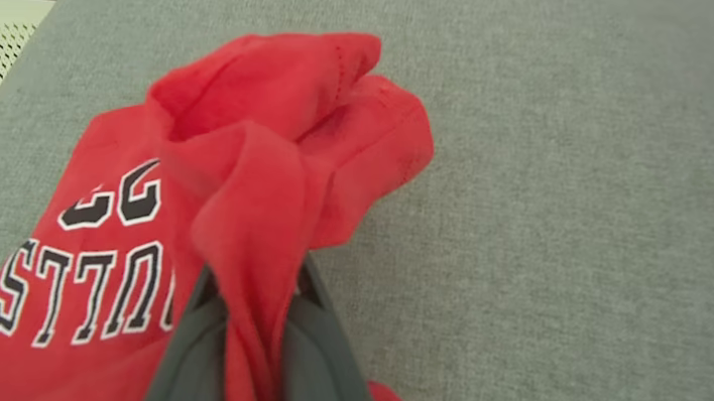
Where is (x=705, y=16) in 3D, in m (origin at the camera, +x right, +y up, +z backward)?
(0.154, 0.083, -0.247)

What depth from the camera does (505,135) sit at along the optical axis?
0.196m

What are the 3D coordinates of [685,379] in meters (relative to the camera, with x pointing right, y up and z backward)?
(0.091, -0.051, -0.159)

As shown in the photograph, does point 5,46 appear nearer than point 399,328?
No

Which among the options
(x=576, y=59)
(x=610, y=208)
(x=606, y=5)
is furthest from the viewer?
(x=606, y=5)

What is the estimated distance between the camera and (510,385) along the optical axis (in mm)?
153

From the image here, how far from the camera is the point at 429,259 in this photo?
0.169 meters

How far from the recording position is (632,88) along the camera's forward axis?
0.701 feet

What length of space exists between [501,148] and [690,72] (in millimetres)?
93

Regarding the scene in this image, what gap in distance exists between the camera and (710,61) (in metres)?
0.228

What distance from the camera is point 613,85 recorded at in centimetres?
21.4

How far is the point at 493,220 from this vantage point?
7.00 inches

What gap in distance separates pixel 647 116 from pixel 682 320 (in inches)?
3.12

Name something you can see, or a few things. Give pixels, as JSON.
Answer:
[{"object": "crumpled red garment", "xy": [251, 137]}]

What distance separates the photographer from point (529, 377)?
0.508 feet

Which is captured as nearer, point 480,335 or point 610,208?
point 480,335

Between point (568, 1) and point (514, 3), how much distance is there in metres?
0.025

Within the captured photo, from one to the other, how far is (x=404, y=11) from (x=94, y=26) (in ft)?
0.507
